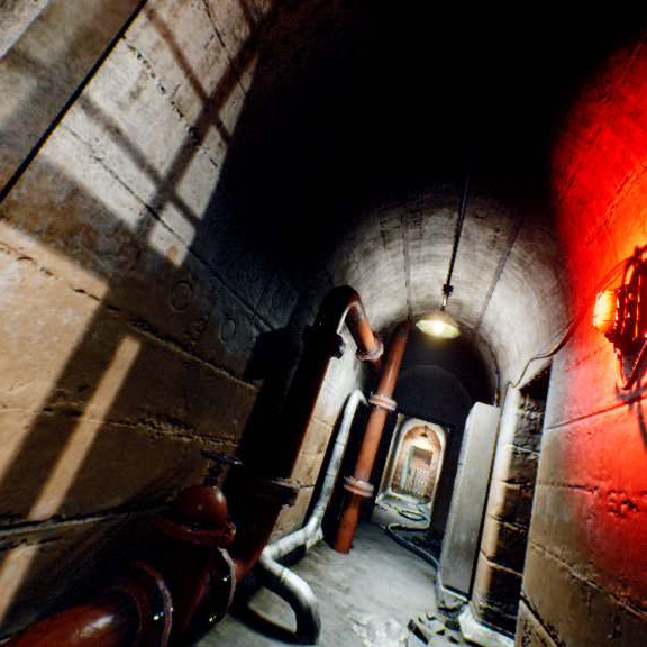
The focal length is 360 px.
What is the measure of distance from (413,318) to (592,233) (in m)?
3.01

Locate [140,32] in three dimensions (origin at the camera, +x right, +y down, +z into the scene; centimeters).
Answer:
(-52, -83, 105)

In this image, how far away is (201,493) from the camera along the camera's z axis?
5.32ft

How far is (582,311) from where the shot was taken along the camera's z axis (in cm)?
203

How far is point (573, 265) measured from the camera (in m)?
2.19

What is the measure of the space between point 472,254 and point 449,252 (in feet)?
0.68

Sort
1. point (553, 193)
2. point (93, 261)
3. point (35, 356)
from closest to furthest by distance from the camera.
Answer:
point (35, 356) → point (93, 261) → point (553, 193)

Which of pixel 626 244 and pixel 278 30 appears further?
pixel 626 244

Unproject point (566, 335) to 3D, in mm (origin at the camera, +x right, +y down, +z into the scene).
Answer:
(1533, 75, 2210)

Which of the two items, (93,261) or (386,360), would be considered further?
(386,360)

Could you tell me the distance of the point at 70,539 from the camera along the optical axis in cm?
119

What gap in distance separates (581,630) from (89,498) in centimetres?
186

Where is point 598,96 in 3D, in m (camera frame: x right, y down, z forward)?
(1.24, -1.03, 1.59)

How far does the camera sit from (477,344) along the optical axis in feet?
15.6

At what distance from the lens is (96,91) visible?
97cm

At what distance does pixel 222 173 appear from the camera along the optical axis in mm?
1473

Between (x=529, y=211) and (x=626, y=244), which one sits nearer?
(x=626, y=244)

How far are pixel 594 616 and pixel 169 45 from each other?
2412 millimetres

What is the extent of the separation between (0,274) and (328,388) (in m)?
2.87

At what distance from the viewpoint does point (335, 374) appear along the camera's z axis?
11.9 ft

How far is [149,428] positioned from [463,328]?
423cm

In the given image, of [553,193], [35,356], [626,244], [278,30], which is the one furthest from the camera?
[553,193]

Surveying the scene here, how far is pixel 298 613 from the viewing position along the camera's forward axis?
2.16 meters
